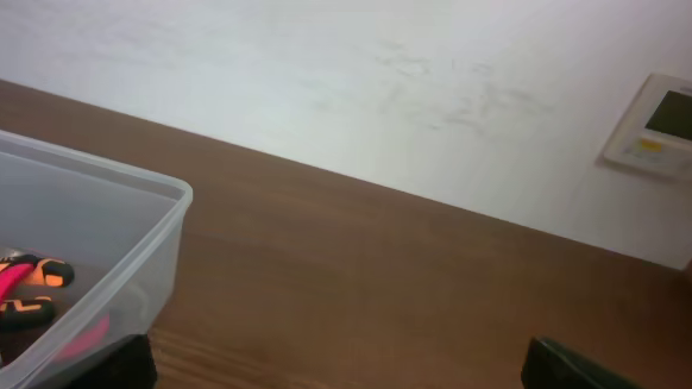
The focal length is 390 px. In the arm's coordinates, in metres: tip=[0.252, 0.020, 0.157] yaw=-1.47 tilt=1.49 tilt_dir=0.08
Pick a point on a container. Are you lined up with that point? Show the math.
Container: at (136, 189)
Going straight down, the gripper lands: below the picture
Error right in the picture ≈ -0.132 m
Error up in the picture ≈ 0.189 m
Picture right, in the arm's axes = (cos(yaw), sin(yaw)) = (cos(-1.47), sin(-1.47)) = (0.101, -0.995)
Picture up, in the arm's axes = (-sin(yaw), cos(yaw)) = (0.995, 0.101)
Move = error right · picture right + error up · picture up = -0.132 · (0.101, -0.995) + 0.189 · (0.995, 0.101) = (0.175, 0.150) m
Goal = tip + move = (0.252, 0.020) + (0.175, 0.150) = (0.427, 0.170) m
Distance to move = √(0.175² + 0.150²) = 0.230 m
Lined up (within 0.02 m)? 0.230 ≥ 0.02, so no
